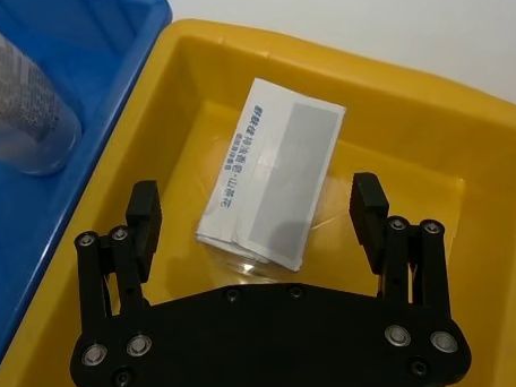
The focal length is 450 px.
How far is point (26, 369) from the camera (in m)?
0.153
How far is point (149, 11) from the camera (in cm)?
20.6
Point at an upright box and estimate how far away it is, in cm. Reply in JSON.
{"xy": [271, 174], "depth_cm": 13.4}
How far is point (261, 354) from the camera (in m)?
0.108
